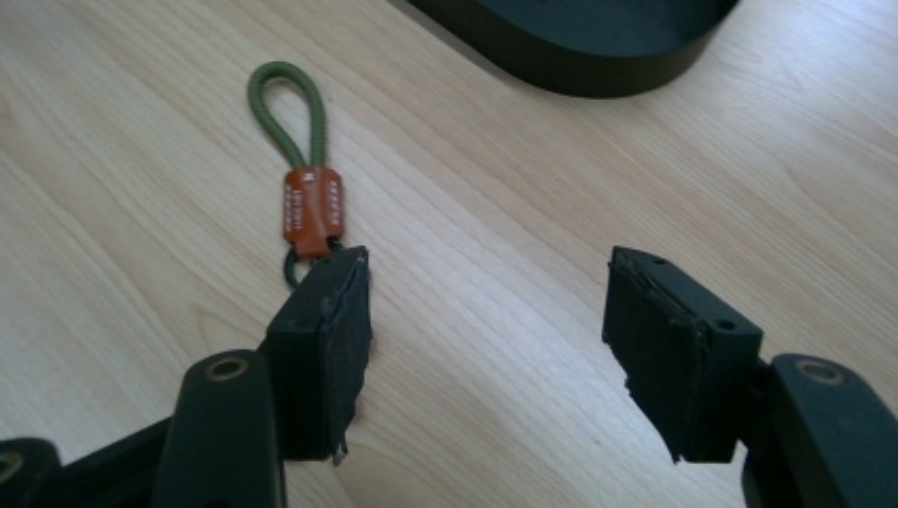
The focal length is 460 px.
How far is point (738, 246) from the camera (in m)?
0.21
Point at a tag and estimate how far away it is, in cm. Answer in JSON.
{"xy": [312, 185], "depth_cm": 19.8}
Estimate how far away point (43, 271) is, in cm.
19.4
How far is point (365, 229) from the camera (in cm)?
20.4
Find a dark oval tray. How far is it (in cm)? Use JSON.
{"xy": [555, 51], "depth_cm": 21.0}
